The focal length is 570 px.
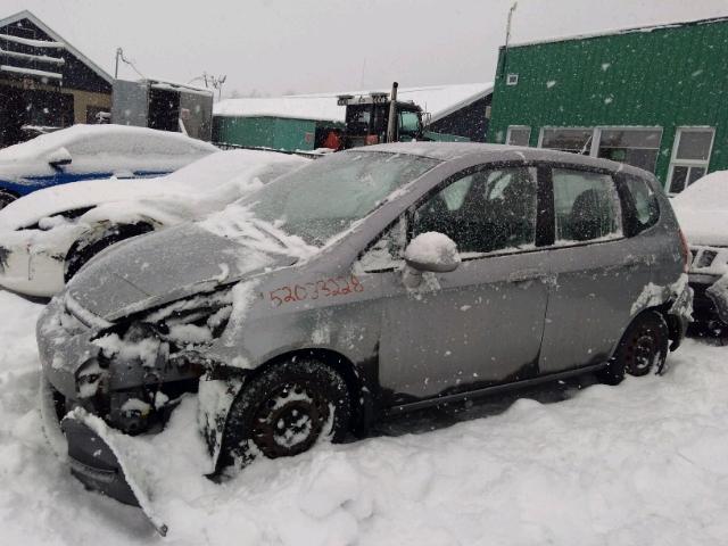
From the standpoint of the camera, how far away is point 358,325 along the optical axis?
2867 mm

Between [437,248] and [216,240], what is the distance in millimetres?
1257

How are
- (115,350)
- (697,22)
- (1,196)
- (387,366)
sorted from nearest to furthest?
(115,350), (387,366), (1,196), (697,22)

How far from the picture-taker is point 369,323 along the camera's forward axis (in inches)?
114

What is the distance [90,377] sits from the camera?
8.25 feet

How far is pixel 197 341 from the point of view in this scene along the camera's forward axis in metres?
2.65

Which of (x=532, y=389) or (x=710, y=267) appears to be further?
(x=710, y=267)

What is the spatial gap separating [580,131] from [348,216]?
1309 centimetres

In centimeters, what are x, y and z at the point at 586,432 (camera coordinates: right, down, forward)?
(131, 94, 334)

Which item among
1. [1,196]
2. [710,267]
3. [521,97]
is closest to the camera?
[710,267]

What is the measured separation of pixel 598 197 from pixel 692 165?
33.6 feet

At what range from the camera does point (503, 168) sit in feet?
11.3

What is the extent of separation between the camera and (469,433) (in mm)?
3320

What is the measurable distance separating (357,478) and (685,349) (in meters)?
3.81

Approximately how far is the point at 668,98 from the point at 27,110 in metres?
21.9

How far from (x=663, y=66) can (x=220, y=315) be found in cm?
1337

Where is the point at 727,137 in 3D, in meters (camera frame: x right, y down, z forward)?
(7.50, -2.80, 11.69)

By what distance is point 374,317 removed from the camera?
2.92 metres

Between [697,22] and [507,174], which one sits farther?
[697,22]

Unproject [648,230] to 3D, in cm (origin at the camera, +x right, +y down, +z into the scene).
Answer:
(205, -31, 407)

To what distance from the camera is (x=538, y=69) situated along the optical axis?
1523 centimetres

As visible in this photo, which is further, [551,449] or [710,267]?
[710,267]

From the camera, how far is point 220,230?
3.40 metres
